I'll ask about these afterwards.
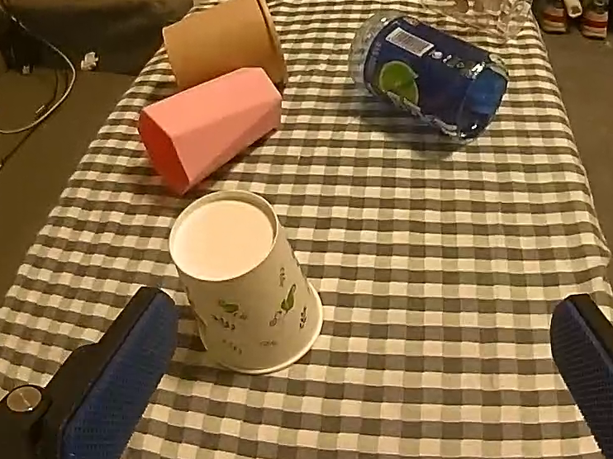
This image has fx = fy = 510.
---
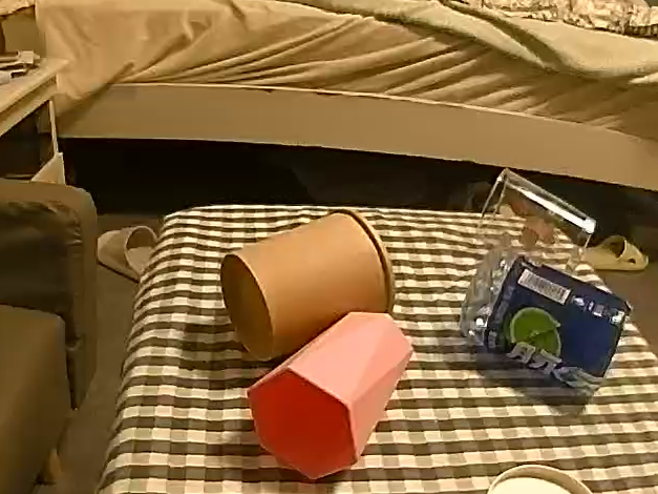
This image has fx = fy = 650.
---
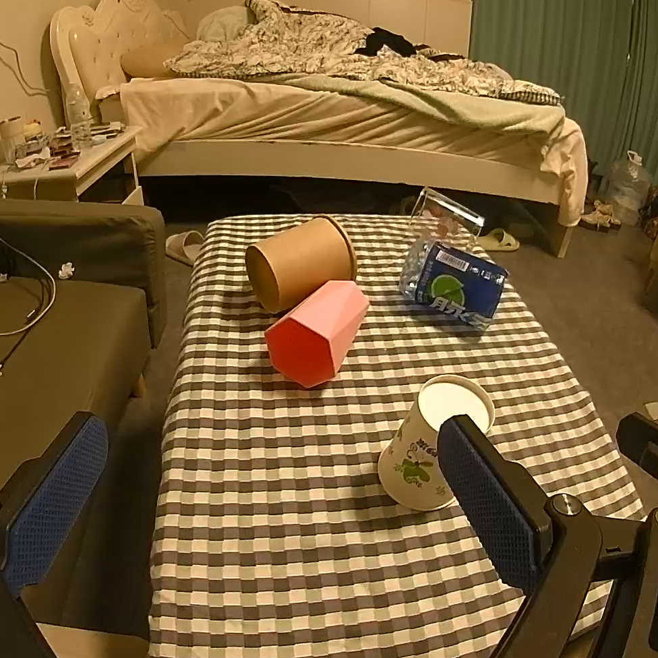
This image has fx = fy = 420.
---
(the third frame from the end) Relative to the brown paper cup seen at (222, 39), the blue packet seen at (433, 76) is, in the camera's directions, 159 millimeters right, 36 millimeters down and 32 millimeters back.
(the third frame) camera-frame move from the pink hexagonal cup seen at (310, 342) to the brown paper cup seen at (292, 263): 12 millimeters left, 69 millimeters up and 65 millimeters forward
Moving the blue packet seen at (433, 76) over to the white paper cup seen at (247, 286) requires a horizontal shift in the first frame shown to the left.
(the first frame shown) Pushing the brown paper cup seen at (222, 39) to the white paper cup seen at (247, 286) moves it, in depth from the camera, closer
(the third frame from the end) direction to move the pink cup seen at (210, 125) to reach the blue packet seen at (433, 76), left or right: right
